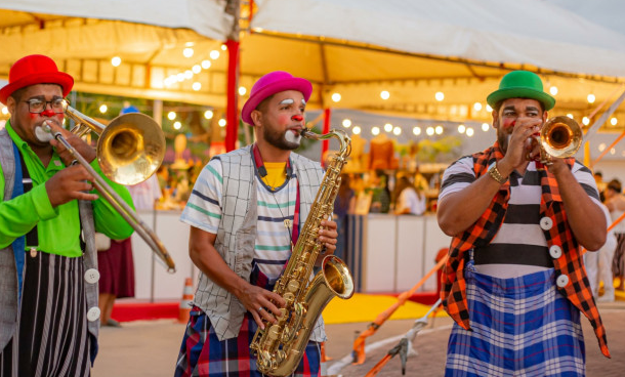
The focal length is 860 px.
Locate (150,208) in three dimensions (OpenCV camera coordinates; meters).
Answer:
(-2.09, 0.26, 10.99)

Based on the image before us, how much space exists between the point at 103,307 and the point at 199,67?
5.78m

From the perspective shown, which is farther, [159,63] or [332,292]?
[159,63]

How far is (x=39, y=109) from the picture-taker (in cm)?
330

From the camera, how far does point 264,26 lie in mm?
9441

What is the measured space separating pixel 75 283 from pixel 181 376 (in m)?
0.60

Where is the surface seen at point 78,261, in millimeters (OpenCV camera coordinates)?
(-922, 289, 3356)

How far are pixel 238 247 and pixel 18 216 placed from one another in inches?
34.5

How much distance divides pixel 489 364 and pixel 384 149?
13.5 meters

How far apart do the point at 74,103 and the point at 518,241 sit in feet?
61.1

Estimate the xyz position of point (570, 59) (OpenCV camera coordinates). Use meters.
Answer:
(3.44, -1.71, 11.51)

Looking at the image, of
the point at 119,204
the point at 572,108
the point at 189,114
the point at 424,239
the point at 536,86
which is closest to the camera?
the point at 119,204

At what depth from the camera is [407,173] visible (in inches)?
683

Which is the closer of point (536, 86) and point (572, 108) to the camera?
point (536, 86)

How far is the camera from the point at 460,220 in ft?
11.3

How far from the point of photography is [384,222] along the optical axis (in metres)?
13.3

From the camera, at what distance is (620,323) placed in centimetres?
1135

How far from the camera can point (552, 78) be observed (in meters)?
13.6

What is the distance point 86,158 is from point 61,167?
0.90ft

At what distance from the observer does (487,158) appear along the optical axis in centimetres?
369

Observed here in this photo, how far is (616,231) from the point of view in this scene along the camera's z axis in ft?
49.7

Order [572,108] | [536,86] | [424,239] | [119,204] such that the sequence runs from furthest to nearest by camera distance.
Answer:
[572,108], [424,239], [536,86], [119,204]

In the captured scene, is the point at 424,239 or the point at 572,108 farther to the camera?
the point at 572,108
